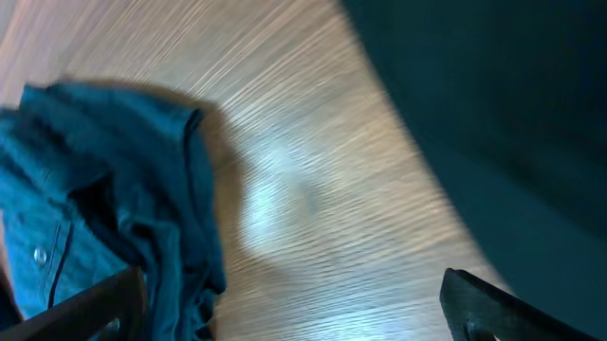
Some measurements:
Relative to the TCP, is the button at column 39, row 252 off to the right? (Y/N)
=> N
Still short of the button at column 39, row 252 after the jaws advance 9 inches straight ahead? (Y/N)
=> N
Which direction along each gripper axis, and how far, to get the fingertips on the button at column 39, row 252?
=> 8.5 inches left, 3.8 inches down, 5.0 inches forward
